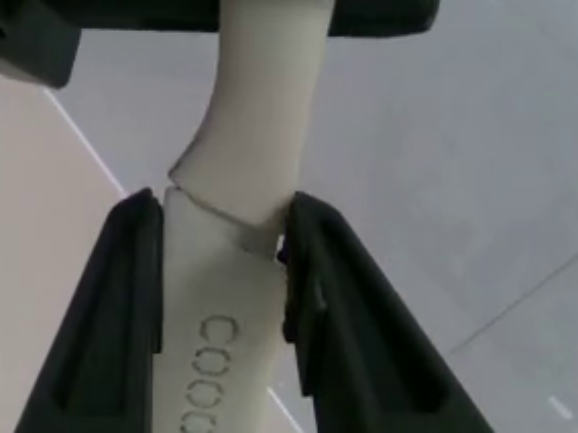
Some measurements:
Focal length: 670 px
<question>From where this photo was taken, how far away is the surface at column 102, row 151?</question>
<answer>About 0.705 meters.</answer>
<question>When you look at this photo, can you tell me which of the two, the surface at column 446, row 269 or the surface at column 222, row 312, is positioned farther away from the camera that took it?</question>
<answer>The surface at column 446, row 269.</answer>
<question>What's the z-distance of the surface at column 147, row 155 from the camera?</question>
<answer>About 0.735 meters.</answer>
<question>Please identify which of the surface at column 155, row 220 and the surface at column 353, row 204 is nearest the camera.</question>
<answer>The surface at column 155, row 220.</answer>
